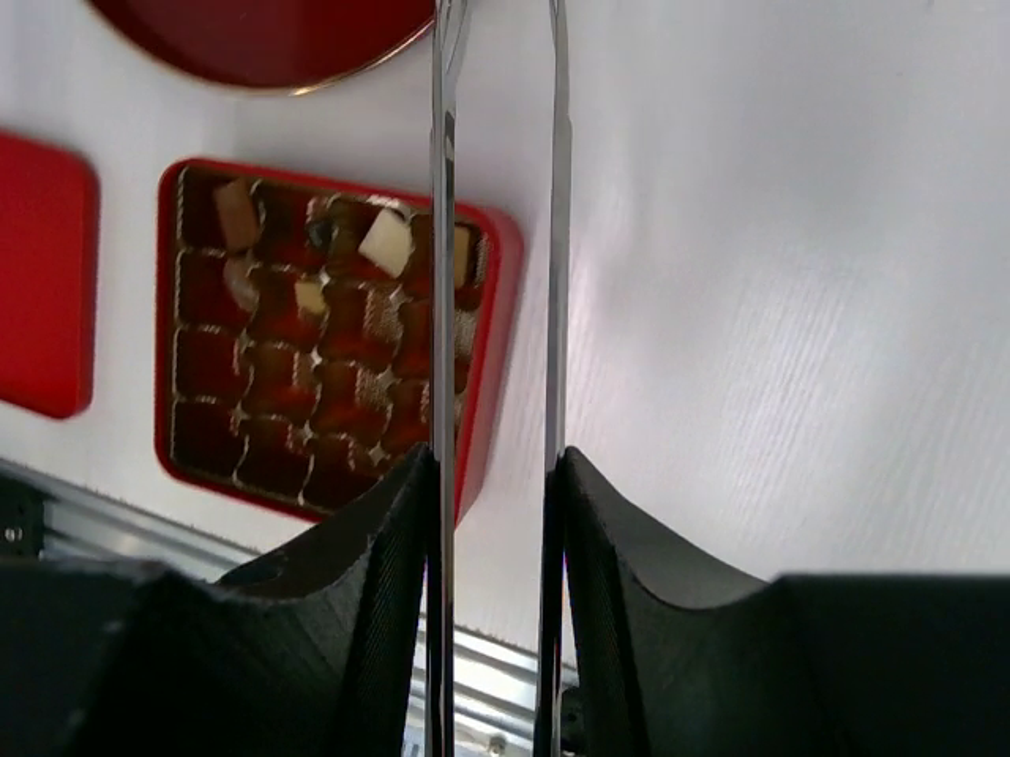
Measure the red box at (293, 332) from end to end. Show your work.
Actual span ≈ 18.3 cm
Endpoints: (290, 513), (296, 174)
Apparent span = sqrt((296 - 290)^2 + (513 - 174)^2) = 339 px
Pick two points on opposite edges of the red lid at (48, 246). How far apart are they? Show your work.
Actual span ≈ 18.4 cm
Endpoints: (48, 147), (48, 413)
Apparent span = 413 - 147 = 266 px
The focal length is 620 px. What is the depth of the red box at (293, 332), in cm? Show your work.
Distance = focal length * actual span / apparent span = 620 * 18.3 / 339 = 33.5 cm
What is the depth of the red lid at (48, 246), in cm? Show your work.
Distance = focal length * actual span / apparent span = 620 * 18.4 / 266 = 42.9 cm
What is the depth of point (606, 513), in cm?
9.7
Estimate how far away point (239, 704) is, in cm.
4.4
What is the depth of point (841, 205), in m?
0.294
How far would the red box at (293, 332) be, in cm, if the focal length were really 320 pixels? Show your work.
Distance = focal length * actual span / apparent span = 320 * 18.3 / 339 = 17.3 cm
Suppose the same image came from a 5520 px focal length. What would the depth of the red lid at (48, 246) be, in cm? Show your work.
Distance = focal length * actual span / apparent span = 5520 * 18.4 / 266 = 381.8 cm
